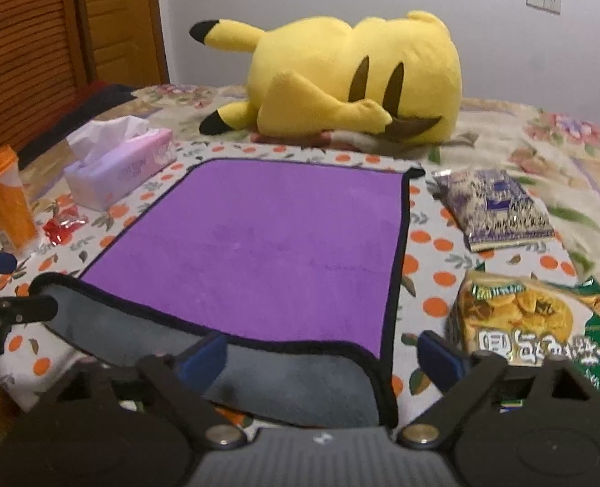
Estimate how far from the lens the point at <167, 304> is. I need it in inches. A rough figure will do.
10
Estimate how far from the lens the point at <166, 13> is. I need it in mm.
1519
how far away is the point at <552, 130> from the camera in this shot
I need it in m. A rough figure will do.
0.60
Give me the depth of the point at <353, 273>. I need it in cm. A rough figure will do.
28
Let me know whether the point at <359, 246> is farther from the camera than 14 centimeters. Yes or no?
yes
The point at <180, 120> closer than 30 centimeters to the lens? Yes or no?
no
